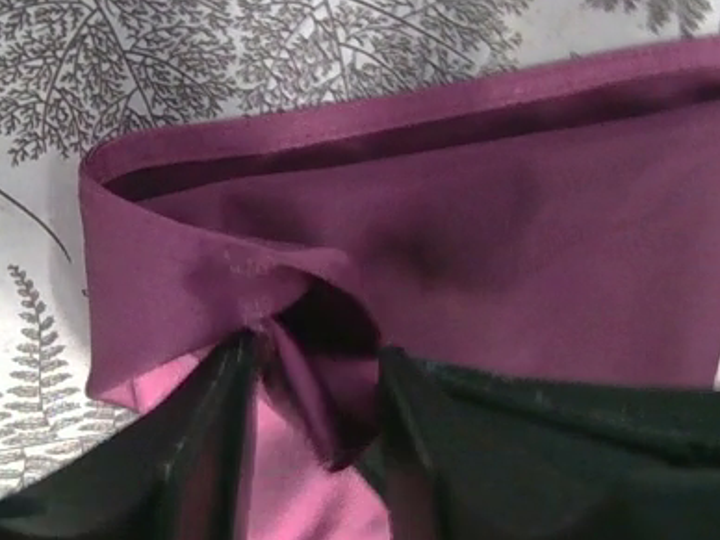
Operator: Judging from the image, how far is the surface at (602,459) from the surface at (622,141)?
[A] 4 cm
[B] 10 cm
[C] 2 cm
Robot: [B] 10 cm
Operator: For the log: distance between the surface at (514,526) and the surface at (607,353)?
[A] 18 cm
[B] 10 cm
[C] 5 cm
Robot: [A] 18 cm
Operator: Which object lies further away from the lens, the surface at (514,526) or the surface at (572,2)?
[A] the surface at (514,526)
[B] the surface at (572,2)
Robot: [B] the surface at (572,2)
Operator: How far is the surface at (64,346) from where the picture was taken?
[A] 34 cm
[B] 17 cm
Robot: [B] 17 cm
